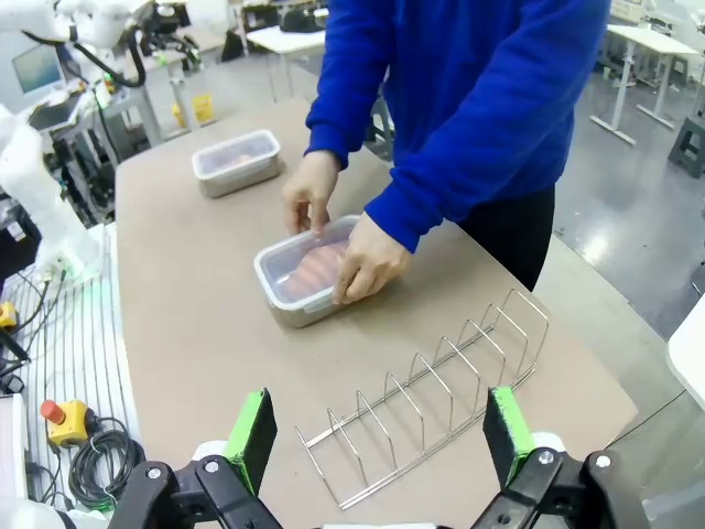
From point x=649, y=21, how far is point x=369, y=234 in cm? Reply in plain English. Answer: About 457.1 cm apart.
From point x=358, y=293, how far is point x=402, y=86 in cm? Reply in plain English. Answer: About 37.8 cm apart.
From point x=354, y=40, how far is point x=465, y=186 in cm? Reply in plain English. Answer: About 32.3 cm apart.
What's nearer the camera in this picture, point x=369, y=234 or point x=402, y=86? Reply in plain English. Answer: point x=369, y=234
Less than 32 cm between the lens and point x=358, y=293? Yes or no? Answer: No
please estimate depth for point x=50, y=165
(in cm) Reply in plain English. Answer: Close to 194.9 cm.
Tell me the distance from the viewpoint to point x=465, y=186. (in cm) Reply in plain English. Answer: Looks like 46.8 cm.
